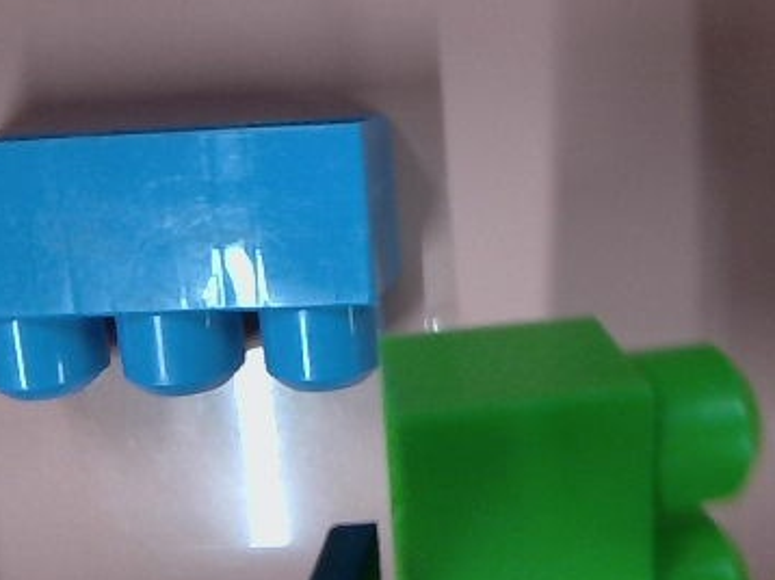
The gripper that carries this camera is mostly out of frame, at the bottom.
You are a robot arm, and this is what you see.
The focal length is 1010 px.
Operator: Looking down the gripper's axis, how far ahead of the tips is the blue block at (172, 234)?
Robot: approximately 0.051 meters
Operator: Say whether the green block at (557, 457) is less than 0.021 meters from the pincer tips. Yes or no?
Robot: no
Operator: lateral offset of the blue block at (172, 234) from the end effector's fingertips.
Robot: 0.081 meters to the left
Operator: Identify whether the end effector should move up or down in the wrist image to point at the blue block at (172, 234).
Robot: up
